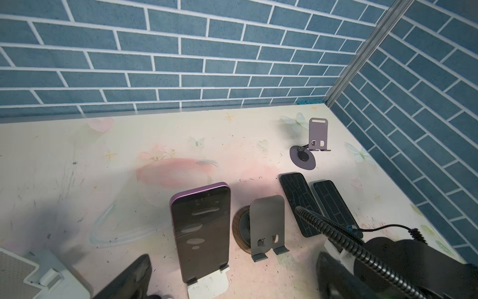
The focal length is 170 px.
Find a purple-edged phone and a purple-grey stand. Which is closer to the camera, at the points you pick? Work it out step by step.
Purple-edged phone: at (202, 227), depth ≈ 20.4 cm
Purple-grey stand: at (318, 134), depth ≈ 43.9 cm
Depths: 20.4 < 43.9
Closer: purple-edged phone
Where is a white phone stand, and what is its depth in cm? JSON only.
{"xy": [209, 284], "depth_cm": 27.8}
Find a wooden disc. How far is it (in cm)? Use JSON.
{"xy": [238, 233], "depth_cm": 33.0}
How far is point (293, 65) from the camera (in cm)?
52.6
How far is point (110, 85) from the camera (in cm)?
39.9
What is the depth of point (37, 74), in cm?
33.9
